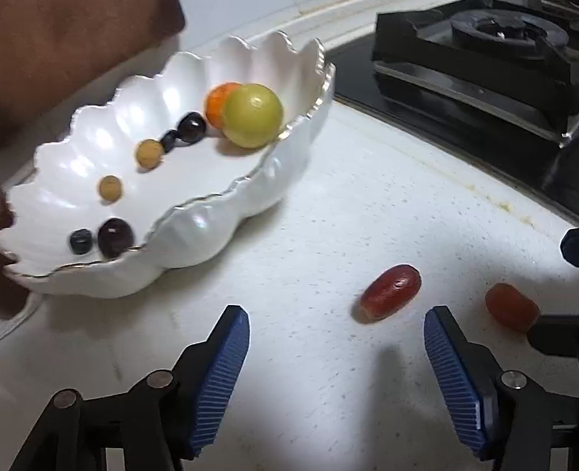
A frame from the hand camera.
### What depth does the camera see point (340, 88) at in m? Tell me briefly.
It's 0.305 m away.

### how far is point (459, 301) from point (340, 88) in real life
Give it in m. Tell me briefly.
My estimate is 0.233 m.

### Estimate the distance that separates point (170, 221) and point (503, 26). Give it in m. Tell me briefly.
0.314 m or so.

